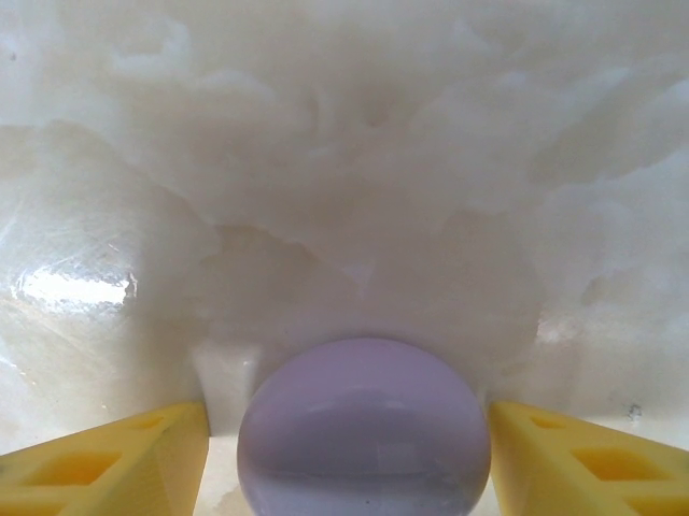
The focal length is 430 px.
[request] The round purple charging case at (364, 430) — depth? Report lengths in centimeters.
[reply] 7.3
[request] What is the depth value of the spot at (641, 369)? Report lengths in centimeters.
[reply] 9.2
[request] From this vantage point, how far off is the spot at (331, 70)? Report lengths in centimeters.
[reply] 6.6
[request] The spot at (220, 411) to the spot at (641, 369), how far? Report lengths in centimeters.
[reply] 9.3
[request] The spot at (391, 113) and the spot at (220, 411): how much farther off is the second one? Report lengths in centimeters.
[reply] 2.4
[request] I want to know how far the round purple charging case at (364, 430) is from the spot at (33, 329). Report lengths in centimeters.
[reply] 6.8
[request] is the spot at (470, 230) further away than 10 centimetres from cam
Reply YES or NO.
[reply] NO
